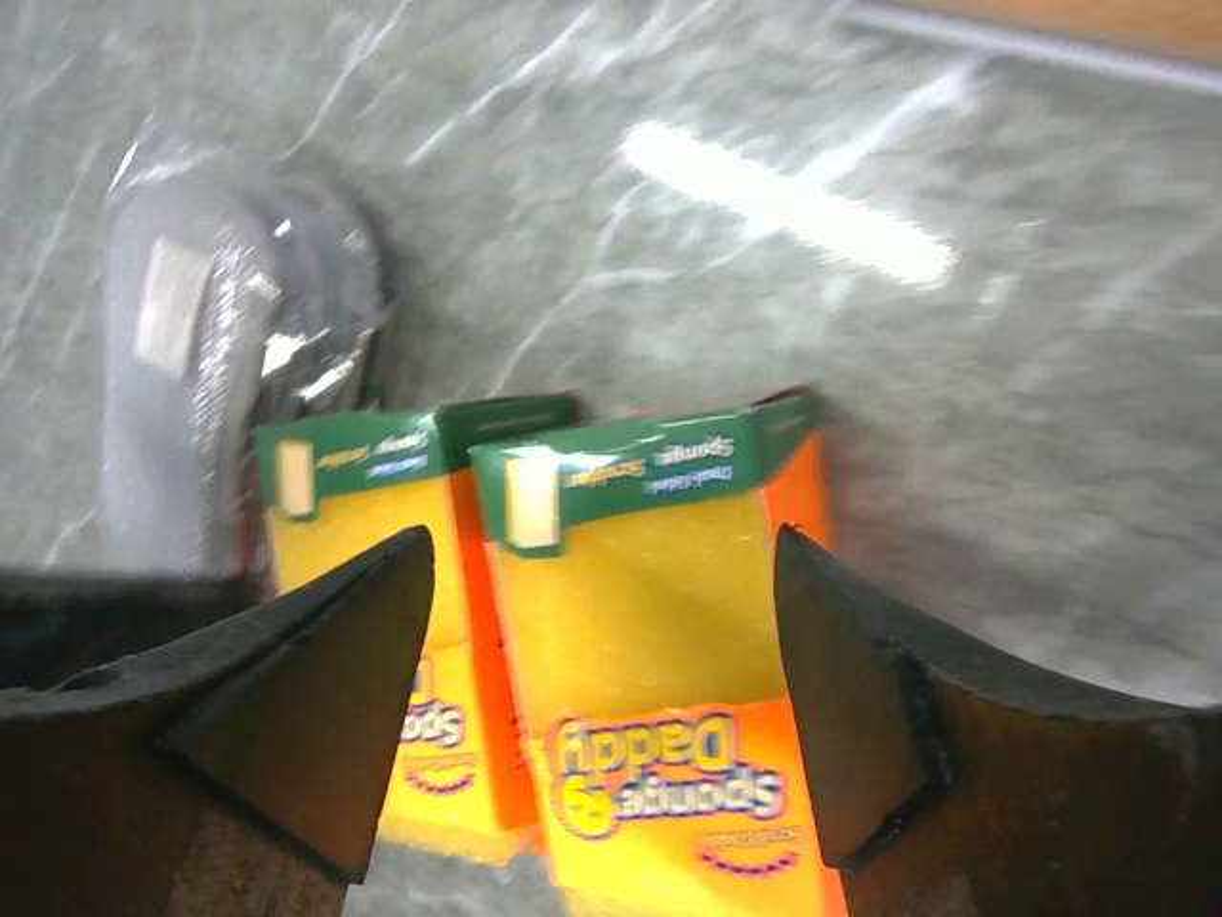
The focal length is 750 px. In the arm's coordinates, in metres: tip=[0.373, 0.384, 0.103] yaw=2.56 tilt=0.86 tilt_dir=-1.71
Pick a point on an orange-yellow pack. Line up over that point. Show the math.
Orange-yellow pack: at (634, 526)
Where the gripper would land: (639, 529)
Offset right in the image ~ -0.001 m
Offset up in the image ~ 0.001 m
Image right, in the arm's axes = (cos(yaw), sin(yaw)) = (cos(2.56), sin(2.56)) = (-0.836, 0.549)
Image up, in the arm's axes = (-sin(yaw), cos(yaw)) = (-0.549, -0.836)
Move = offset right * image right + offset up * image up = -0.001 * (-0.836, 0.549) + 0.001 * (-0.549, -0.836) = (0.000, -0.001) m
Target = tip + move = (0.373, 0.384) + (0.000, -0.001) = (0.373, 0.383) m
Distance to move = sqrt(0.000**2 + (-0.001)**2) = 0.001 m
Lined up before moving (within 0.02 m)? 0.001 < 0.02, so yes
